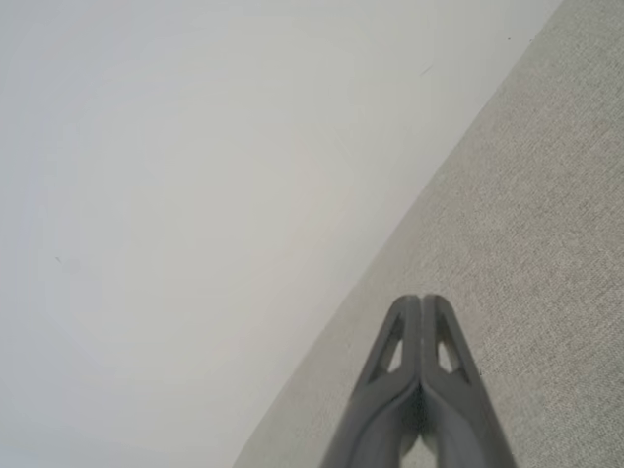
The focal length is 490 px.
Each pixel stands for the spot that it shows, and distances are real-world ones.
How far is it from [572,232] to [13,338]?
93.1 centimetres

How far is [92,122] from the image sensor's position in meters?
0.66

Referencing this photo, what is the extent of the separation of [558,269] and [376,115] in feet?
1.47

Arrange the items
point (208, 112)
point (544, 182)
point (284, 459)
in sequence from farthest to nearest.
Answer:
point (208, 112), point (284, 459), point (544, 182)

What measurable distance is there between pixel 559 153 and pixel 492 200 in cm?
5.7

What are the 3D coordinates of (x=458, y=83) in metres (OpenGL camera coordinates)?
(0.181, 0.188, -0.584)

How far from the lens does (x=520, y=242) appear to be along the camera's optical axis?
0.24 meters

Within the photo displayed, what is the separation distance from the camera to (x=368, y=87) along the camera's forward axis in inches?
23.71

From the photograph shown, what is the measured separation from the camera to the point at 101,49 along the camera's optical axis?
0.60 m

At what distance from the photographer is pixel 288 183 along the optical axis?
686 mm

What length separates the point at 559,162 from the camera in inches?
9.45

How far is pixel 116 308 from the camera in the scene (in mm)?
836

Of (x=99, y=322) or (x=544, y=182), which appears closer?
(x=544, y=182)

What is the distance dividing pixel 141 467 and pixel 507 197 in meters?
0.95

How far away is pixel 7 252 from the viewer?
796 millimetres

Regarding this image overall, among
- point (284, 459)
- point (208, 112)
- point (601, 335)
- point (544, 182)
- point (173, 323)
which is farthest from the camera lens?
point (173, 323)

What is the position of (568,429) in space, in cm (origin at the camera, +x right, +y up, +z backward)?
(9.7, -7.6, -17.3)

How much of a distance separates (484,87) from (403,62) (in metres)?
0.11

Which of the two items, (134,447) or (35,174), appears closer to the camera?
(35,174)

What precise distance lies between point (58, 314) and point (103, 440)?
32.0 cm

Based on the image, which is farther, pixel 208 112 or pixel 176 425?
pixel 176 425

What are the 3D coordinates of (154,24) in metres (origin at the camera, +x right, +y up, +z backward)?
(-0.172, 0.234, -0.583)

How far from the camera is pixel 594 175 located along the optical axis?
0.21m
